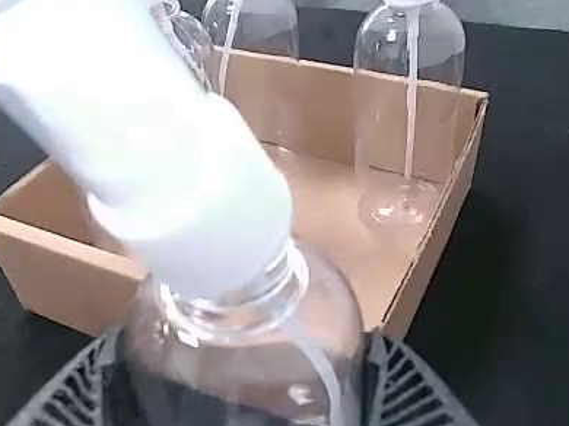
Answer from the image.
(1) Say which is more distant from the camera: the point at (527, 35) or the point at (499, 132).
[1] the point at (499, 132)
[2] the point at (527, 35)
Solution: 2
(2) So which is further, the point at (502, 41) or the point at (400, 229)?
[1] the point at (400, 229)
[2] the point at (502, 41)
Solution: 2
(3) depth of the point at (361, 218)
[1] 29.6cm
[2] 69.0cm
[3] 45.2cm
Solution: 1
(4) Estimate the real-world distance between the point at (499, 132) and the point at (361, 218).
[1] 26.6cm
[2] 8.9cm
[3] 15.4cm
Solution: 2
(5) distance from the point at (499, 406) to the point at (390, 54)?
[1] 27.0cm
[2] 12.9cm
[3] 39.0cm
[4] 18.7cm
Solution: 2
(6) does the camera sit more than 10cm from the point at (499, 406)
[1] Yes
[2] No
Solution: 1
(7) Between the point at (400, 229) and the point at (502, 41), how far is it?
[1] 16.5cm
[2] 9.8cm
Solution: 1
